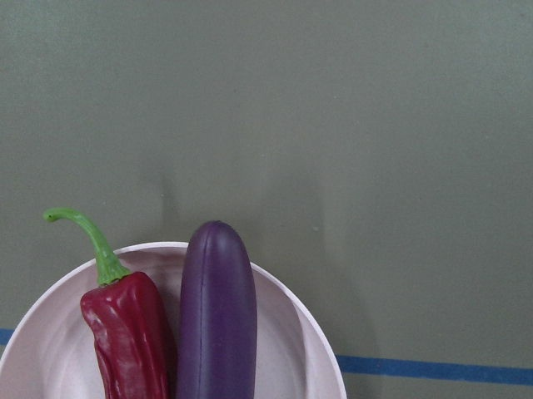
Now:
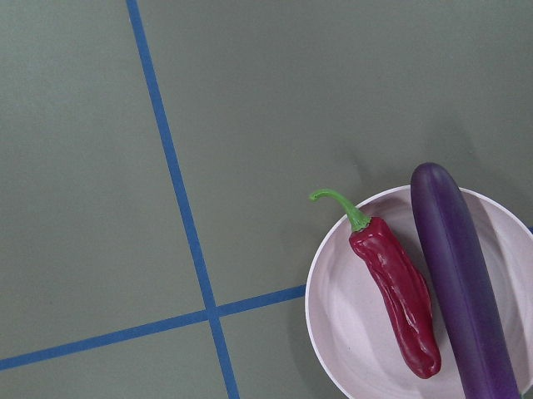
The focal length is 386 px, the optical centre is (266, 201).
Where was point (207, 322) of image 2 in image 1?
out of view
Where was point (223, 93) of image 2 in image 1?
[31, 39]
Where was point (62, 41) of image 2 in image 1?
out of view
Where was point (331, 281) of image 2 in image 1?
[69, 340]
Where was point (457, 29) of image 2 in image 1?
[355, 64]
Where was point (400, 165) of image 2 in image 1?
[222, 214]
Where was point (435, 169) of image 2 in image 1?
[222, 235]
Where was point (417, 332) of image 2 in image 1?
out of view
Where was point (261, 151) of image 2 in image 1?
[50, 132]
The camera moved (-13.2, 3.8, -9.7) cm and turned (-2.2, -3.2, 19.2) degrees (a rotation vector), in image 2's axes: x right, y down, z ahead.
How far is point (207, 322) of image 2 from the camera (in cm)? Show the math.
Match in image 1: out of view, so can't triangulate
Depth by eye: about 35.8 cm
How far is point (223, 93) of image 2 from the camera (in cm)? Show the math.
Match in image 1: (31, 39)
Lens distortion: small
Corrected for the turn = (31, 39) rotated by (2.2, 3.2, -19.2) degrees = (15, 109)
Shift in x = 15 - 223 = -208 px
Pixels from centre = 15 - 266 = -251 px
Depth = (focal length * move right - pixels from centre * move ahead) / shift = (386 * (-13.2) - (-251) * (-9.7)) / (-208) = (-5095.2 - 2434.7) / (-208) = -7529.9 / (-208) = 36.2 cm
